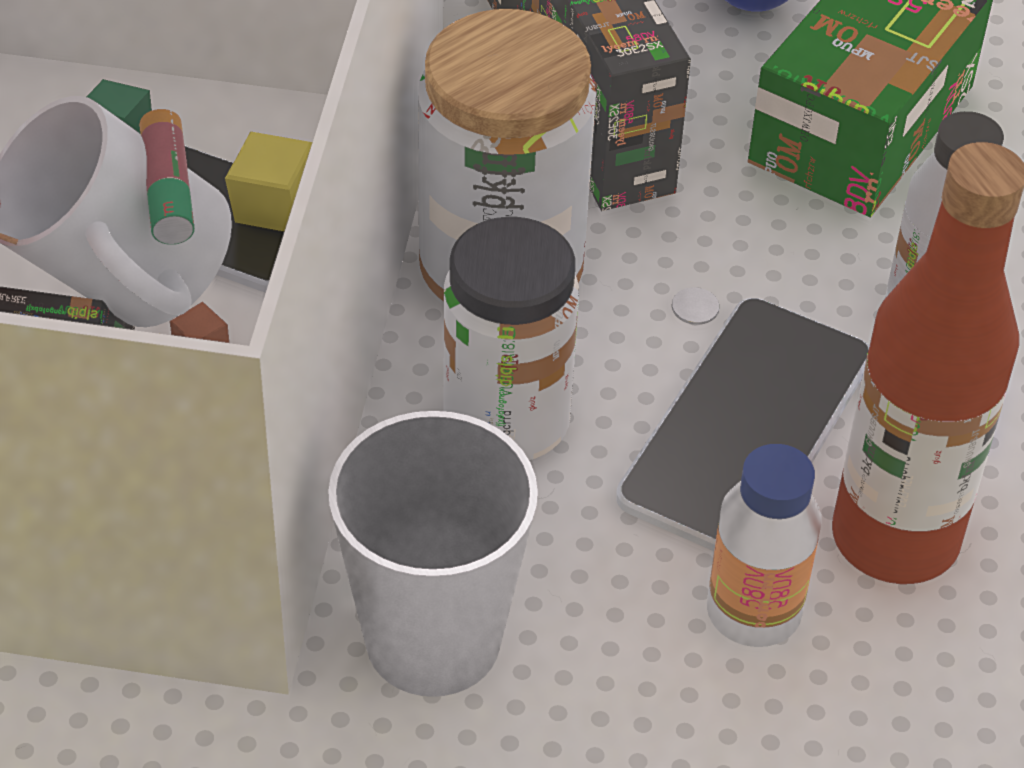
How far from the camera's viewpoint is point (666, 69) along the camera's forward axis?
1135 millimetres

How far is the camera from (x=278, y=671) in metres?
0.987

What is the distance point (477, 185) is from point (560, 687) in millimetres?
236

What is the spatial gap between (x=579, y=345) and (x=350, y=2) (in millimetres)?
220

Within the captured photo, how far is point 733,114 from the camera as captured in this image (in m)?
1.247

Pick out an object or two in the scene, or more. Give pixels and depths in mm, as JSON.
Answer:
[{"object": "phone", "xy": [739, 412], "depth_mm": 1099}, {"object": "coin", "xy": [695, 306], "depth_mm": 1152}]

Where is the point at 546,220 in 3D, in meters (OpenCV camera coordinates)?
(0.016, -0.077, 1.092)

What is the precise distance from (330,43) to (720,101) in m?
0.213

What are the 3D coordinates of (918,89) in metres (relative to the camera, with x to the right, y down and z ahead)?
(0.205, -0.149, 1.167)

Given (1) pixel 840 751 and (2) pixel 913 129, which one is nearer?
(1) pixel 840 751

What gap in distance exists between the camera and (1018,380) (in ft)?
3.701

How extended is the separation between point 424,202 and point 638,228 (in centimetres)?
13.3

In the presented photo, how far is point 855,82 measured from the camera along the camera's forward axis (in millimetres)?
1165

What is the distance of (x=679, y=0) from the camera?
4.292 ft

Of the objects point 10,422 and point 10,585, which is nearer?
point 10,422

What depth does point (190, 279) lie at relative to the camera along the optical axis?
1.015 metres

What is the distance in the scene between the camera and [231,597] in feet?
3.118
